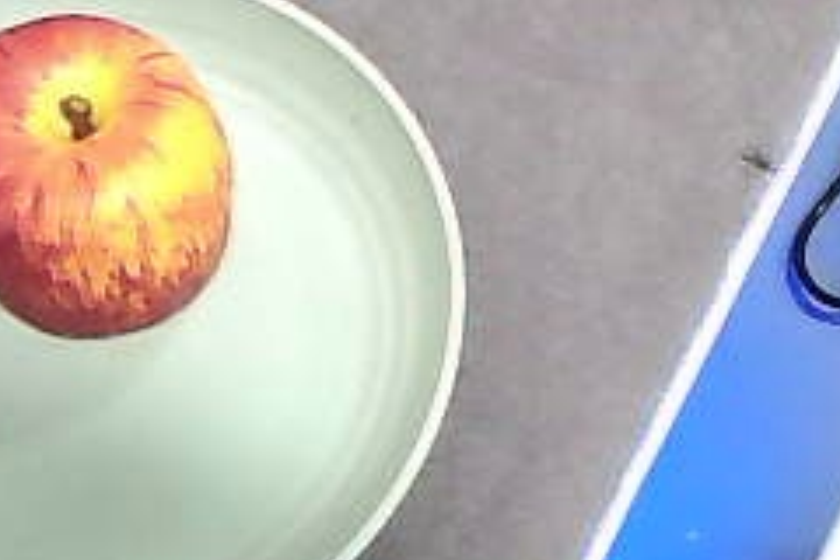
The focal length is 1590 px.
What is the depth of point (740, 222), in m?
0.43
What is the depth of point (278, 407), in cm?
40.7
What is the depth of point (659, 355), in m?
0.42
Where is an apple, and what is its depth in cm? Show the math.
Pixel: (78, 155)
Edge pixels: (8, 28), (157, 325)
Span in pixels = sqrt((157 - 8)**2 + (325 - 28)**2) = 332 px
Physical span ~ 7.0 cm
Distance from the camera = focal length * physical span / span in pixels = 1590 * 7.0 / 332 = 33.5 cm
